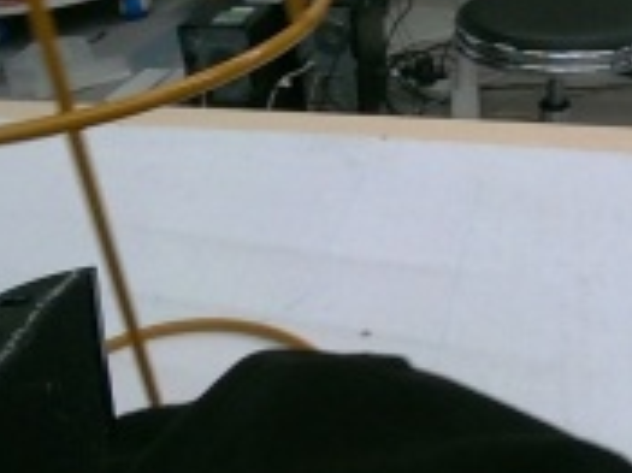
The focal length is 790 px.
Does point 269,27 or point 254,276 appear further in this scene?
point 269,27

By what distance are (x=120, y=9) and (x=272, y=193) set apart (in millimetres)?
2794

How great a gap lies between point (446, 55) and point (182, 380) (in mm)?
2050

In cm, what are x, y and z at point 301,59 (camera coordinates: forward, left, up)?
(187.1, 3.2, 41.5)

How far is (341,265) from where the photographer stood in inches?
16.22

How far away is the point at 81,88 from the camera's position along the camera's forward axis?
2.46 meters

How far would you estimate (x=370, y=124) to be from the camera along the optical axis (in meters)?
0.60

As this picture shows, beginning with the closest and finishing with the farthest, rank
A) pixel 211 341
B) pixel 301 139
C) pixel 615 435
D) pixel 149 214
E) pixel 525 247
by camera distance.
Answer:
pixel 615 435, pixel 211 341, pixel 525 247, pixel 149 214, pixel 301 139

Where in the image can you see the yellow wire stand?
(27, 106)

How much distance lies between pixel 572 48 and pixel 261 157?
71.1 centimetres

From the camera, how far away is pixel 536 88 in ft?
7.08

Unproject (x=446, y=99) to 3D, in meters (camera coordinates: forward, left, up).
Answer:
(2.096, -0.348, 0.364)

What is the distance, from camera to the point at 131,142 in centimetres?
56.5

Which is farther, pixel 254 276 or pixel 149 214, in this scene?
pixel 149 214

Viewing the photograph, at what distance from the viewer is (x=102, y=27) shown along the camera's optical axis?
116.51 inches

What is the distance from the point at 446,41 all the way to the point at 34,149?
6.445ft

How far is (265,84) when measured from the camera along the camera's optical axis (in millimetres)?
1781

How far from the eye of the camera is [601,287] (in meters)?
0.38
